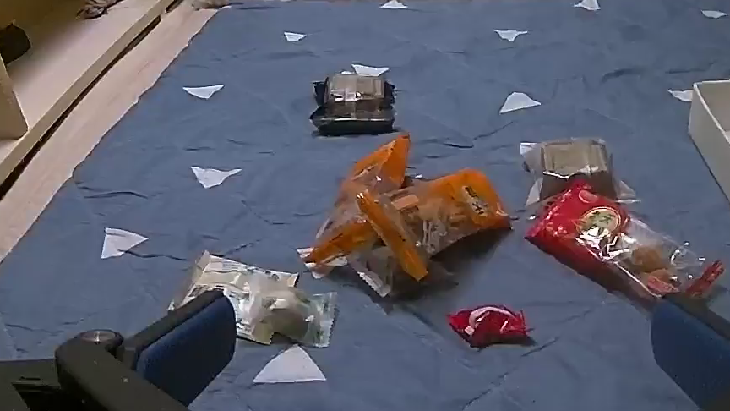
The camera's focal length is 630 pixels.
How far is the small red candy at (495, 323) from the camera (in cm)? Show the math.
Real span ≈ 4.2 cm
Opposite edges: (456, 331), (524, 318)
Apparent span = √((524 - 456)² + (331 - 318)²) = 69 px
Depth = focal length · real span / apparent span = 630 · 4.2 / 69 = 38.3 cm
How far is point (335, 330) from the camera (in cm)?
36.7
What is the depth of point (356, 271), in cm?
40.3
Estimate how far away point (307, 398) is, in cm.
31.7
